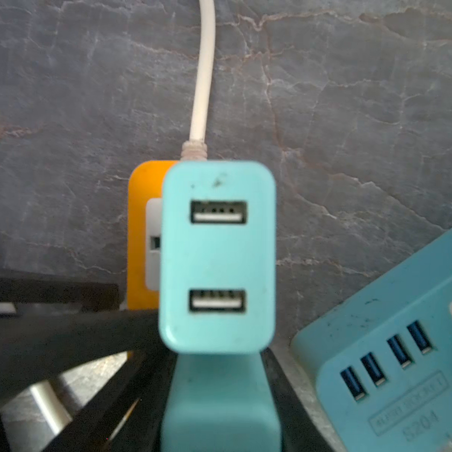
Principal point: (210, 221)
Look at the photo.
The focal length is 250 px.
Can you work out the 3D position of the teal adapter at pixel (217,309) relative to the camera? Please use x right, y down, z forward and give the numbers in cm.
0.0, 1.9, 5.6

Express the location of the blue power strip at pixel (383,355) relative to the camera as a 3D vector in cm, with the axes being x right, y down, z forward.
6.5, 5.0, 9.9

